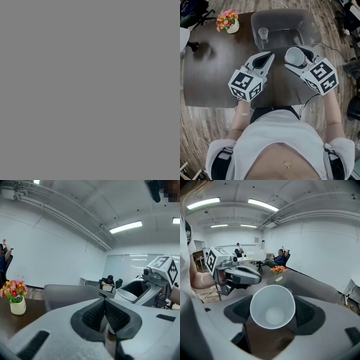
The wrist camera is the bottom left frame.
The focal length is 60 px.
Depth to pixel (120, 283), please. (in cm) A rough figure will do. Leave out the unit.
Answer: 208
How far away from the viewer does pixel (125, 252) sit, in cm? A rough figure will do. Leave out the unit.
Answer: 249
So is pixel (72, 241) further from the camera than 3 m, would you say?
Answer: no
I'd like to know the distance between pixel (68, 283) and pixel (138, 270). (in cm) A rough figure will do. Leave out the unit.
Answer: 307
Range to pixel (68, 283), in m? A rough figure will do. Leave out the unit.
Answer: 2.63
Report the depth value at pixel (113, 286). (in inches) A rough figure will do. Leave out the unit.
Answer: 85
